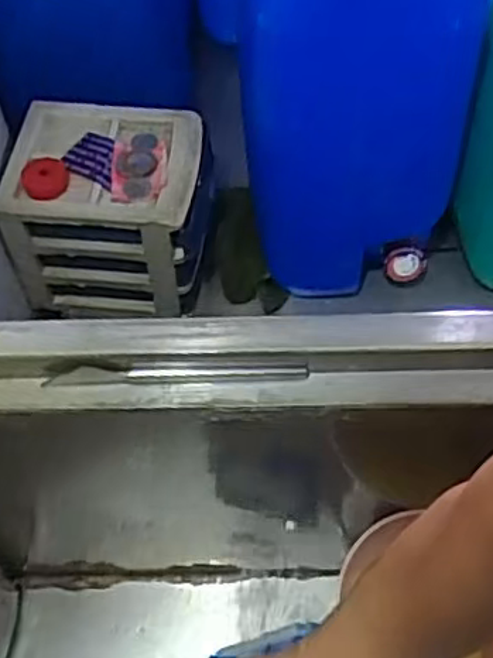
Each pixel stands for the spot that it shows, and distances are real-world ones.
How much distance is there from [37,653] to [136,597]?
10.4 cm

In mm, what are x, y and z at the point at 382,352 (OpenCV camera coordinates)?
(84, 14, 500)

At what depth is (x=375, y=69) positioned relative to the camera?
1.794 ft

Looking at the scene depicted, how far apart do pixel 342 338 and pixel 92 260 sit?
31.1cm

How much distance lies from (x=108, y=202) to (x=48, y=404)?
0.742 ft

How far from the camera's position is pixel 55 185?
68.3 cm

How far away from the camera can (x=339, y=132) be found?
611 mm

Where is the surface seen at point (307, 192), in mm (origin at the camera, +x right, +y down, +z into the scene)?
(51, -115, 676)

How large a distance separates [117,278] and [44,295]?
0.259ft

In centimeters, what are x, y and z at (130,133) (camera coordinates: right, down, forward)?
(-10.4, -17.7, 72.1)

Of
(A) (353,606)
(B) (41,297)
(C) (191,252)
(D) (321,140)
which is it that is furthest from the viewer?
(B) (41,297)

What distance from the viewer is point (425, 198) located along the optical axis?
67.6cm

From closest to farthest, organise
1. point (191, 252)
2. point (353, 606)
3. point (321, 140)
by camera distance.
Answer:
point (353, 606) < point (321, 140) < point (191, 252)

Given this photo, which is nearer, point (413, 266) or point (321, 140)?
point (321, 140)

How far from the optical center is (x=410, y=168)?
64.6 centimetres

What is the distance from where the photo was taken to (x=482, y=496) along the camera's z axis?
40.2cm

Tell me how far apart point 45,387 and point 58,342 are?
0.112 ft

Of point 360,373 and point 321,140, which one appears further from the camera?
point 321,140

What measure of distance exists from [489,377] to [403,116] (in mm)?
208

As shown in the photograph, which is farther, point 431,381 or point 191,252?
point 191,252

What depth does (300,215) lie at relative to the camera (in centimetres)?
70.2

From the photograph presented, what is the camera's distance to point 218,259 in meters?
0.808

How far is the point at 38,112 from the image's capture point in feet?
2.438
